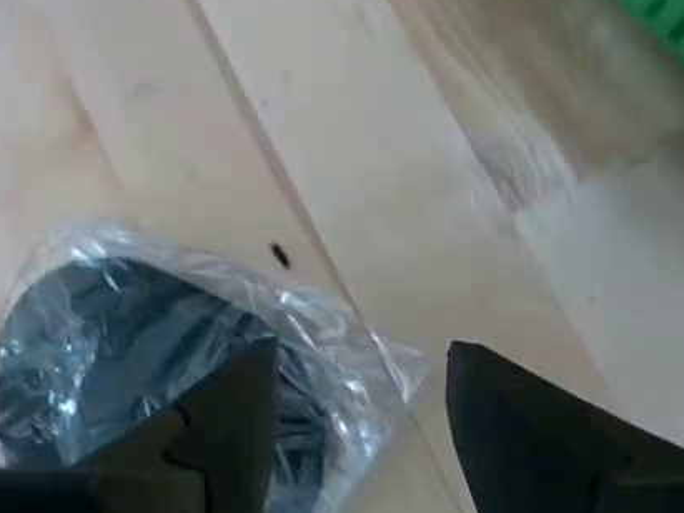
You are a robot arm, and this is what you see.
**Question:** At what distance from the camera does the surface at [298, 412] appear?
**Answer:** 13.0 centimeters

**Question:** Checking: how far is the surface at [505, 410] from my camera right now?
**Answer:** 8.0 centimeters

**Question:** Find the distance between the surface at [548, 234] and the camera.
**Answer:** 12.9 centimeters

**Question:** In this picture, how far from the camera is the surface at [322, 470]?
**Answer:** 13.0 centimeters

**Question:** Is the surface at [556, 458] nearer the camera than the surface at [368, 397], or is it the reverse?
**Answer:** the surface at [556, 458]

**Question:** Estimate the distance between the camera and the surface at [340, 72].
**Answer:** 13.9 centimeters

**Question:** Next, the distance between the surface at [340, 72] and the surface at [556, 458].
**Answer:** 10.5 centimeters

